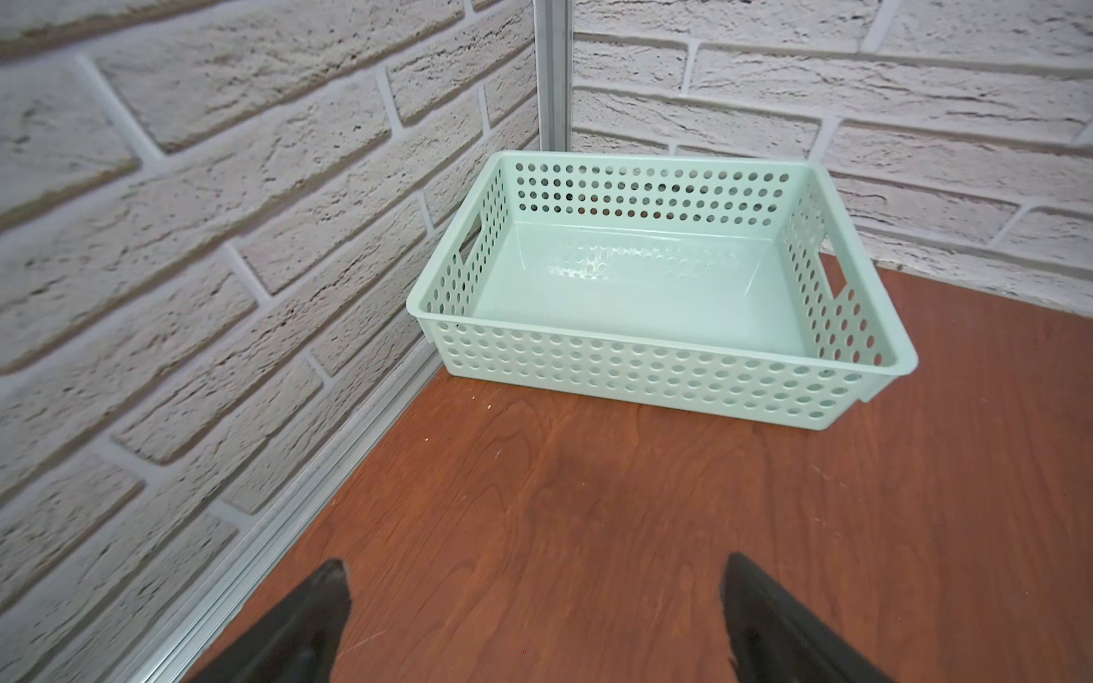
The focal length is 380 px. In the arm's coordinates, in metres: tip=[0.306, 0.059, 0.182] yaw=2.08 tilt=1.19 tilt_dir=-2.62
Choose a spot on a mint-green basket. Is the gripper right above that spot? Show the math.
Mint-green basket: at (632, 278)
Where the gripper would land: (555, 643)
Error right in the picture: about 0.092 m
Error up in the picture: about 0.297 m
Picture right, in the arm's axes = (cos(yaw), sin(yaw)) = (cos(2.08), sin(2.08)) = (-0.487, 0.873)
Picture up, in the arm's axes = (-sin(yaw), cos(yaw)) = (-0.873, -0.487)
Move = error right * picture right + error up * picture up = 0.092 * (-0.487, 0.873) + 0.297 * (-0.873, -0.487) = (-0.304, -0.064) m
New position = tip + move = (0.306, 0.059) + (-0.304, -0.064) = (0.002, -0.005) m
Length of the move = sqrt((-0.304)^2 + (-0.064)^2) = 0.311 m
Lined up (within 0.02 m)? 0.311 >= 0.02, so no
